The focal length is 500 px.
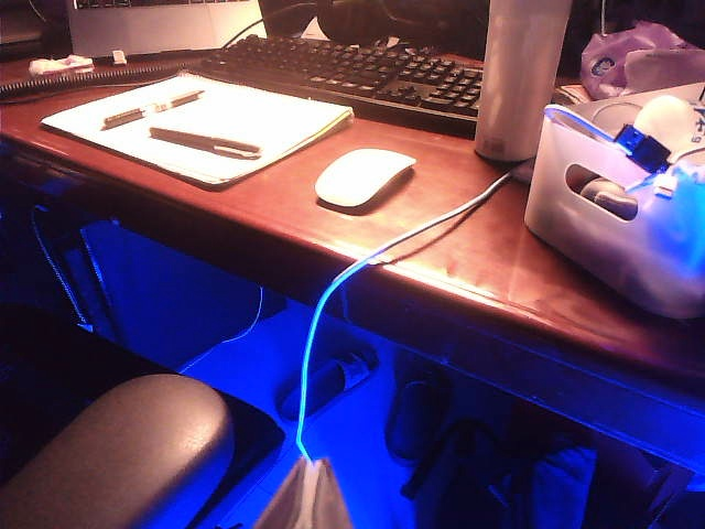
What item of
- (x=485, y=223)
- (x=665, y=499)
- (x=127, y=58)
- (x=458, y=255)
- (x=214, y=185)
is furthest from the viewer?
(x=127, y=58)

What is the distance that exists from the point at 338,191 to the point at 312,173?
59mm

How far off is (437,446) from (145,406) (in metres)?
0.89

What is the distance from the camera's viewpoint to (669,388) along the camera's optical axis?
0.27 metres

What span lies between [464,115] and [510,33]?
0.414 feet

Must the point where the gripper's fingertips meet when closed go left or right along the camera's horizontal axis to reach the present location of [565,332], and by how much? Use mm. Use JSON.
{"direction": "right", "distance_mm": 130}

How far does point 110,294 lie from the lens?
1.02 metres

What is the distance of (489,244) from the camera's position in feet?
1.23

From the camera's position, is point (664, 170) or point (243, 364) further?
point (243, 364)

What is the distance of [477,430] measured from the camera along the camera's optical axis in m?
1.11

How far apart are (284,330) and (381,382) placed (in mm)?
312

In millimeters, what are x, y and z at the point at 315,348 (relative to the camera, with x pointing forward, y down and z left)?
(1304, 217, 121)

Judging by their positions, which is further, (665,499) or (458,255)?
(665,499)

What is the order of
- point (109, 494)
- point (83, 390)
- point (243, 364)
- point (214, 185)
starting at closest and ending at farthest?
point (109, 494)
point (214, 185)
point (83, 390)
point (243, 364)

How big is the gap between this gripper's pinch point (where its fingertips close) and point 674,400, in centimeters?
25.3

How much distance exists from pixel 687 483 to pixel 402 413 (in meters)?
0.60

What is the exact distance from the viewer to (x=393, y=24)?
32.22 inches

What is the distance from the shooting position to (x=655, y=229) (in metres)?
0.28

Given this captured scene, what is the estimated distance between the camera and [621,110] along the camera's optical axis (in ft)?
1.25

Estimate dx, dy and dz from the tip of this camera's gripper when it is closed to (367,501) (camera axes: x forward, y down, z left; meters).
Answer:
(0.935, 0.446, -0.021)

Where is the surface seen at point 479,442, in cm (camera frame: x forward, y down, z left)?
(108.6, 38.2, -25.5)

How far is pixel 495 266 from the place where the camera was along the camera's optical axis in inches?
13.83

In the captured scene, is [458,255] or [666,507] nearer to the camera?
[458,255]

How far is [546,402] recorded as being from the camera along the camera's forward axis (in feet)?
1.05

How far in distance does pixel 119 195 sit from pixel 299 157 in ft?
0.57

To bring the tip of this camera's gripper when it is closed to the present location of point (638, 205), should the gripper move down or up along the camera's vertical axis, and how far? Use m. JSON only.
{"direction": "up", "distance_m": 0.073}

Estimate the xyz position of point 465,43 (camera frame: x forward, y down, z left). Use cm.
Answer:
(80.0, -35.4, -16.5)
